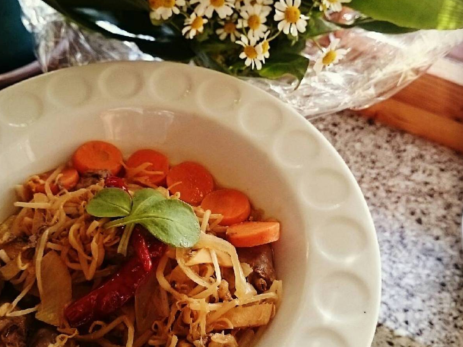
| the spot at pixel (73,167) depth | 488 mm. |
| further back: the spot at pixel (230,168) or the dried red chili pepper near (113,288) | The spot at pixel (230,168). |
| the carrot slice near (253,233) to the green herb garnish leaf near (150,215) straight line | 59 mm. |
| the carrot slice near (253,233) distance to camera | 451 mm. |
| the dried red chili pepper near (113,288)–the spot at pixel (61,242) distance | 40 mm. |
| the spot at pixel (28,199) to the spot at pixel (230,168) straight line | 116 mm. |
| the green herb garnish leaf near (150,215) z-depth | 426 mm. |
